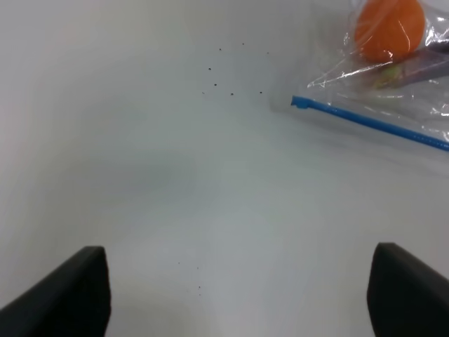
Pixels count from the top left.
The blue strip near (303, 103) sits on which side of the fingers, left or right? right
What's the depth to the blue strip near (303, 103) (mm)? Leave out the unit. 526
